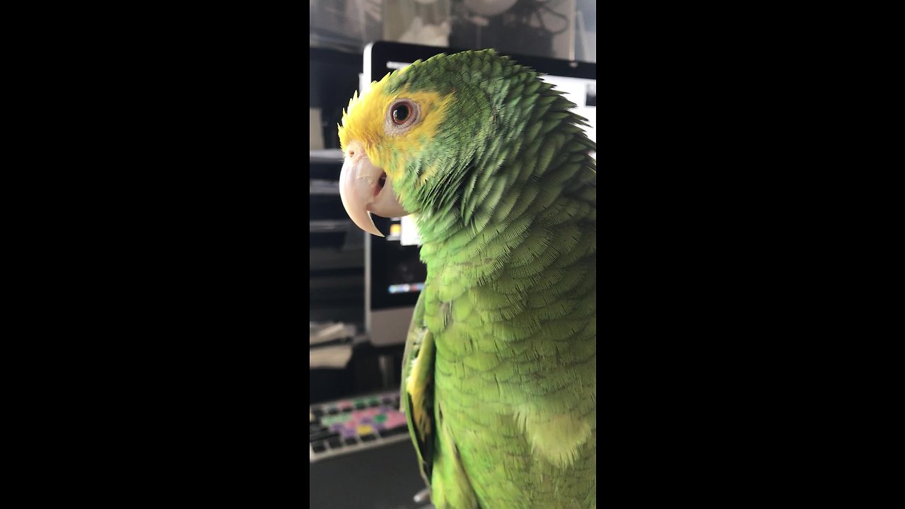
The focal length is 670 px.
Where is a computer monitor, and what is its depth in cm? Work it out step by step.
Location: (403, 237)
Endpoints: (365, 326), (517, 57)
Span in pixels = √((517 − 365)² + (326 − 57)²) = 309 px
Physical span ≈ 52.0 cm
Distance = focal length × physical span / span in pixels = 670 × 52.0 / 309 = 112.8 cm
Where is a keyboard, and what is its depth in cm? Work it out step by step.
Location: (355, 425)
Endpoints: (310, 435), (404, 414)
Span in pixels = √((404 − 310)² + (435 − 414)²) = 96 px
Physical span ≈ 17.0 cm
Distance = focal length × physical span / span in pixels = 670 × 17.0 / 96 = 118.6 cm
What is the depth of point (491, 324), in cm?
102.0
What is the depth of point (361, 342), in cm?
117.0
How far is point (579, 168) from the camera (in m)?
1.025
